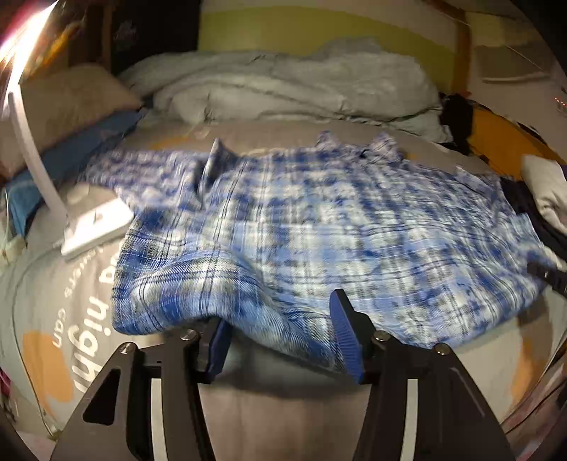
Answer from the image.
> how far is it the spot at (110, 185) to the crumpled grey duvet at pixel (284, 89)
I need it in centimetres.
55.6 cm
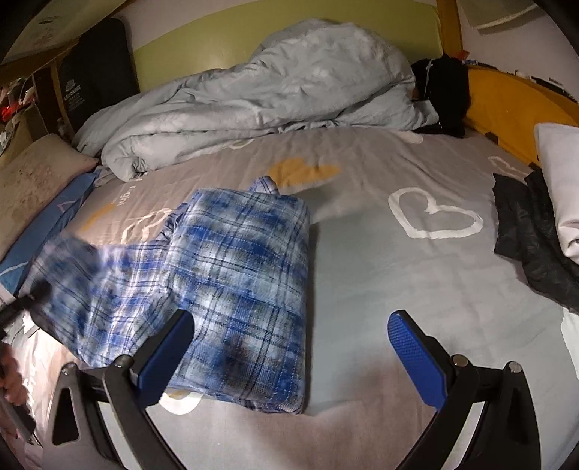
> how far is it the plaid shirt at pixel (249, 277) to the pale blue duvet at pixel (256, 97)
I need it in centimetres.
57.4 cm
